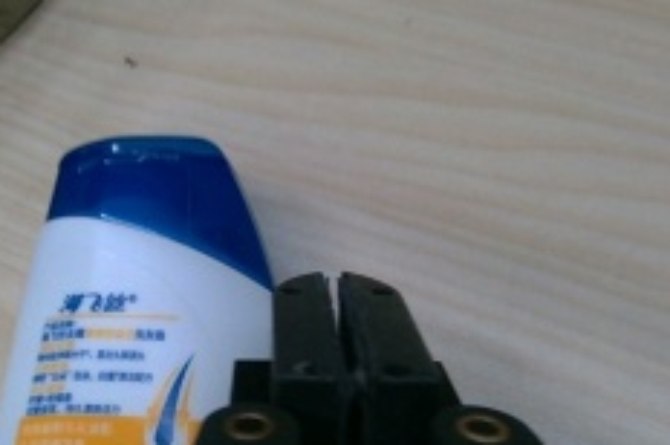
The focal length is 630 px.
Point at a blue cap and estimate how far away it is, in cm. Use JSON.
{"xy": [154, 183], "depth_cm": 12.9}
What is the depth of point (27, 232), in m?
0.171
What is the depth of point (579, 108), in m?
0.169
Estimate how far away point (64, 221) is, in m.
0.129
